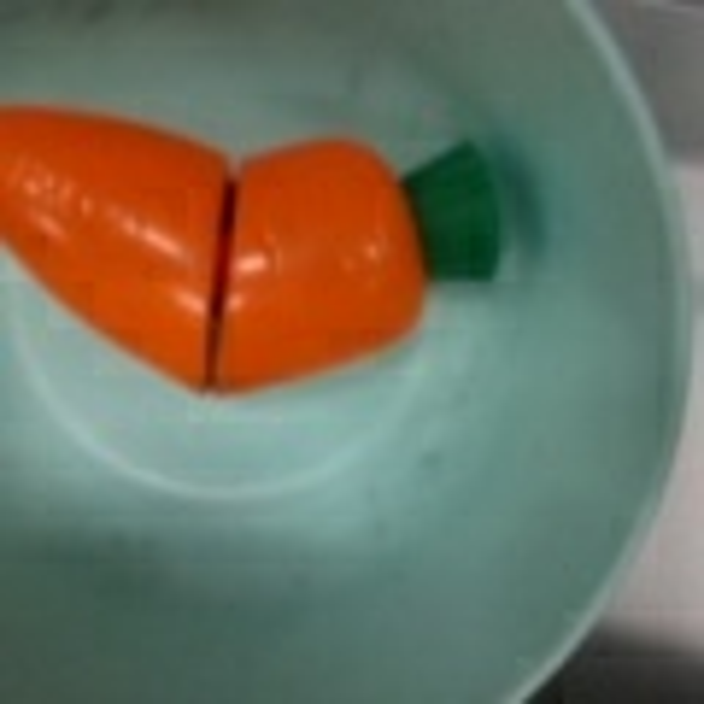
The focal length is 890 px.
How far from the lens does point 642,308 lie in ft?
0.378

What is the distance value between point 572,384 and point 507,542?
0.085 feet

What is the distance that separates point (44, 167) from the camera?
127 mm

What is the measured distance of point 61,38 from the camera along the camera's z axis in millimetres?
137

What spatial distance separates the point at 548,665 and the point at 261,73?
0.322 feet

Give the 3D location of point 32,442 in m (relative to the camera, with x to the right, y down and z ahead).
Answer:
(-0.060, 0.011, 0.155)

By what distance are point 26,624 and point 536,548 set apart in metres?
0.080

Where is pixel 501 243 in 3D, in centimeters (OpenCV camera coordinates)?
(1.9, -2.2, 14.1)

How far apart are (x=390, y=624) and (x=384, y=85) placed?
0.277 ft

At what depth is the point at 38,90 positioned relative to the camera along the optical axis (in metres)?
0.138

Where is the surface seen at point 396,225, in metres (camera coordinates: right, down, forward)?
(0.002, -0.022, 0.128)

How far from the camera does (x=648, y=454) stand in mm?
113

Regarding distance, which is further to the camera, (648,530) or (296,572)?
(296,572)

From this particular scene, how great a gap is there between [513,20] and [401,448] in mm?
72

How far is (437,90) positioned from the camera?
0.442ft

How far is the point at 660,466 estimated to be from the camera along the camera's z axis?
11.1cm

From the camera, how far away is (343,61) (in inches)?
5.46

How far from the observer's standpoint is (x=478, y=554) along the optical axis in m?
0.138

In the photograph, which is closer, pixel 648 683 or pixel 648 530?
pixel 648 530

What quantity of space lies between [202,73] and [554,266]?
0.206 ft
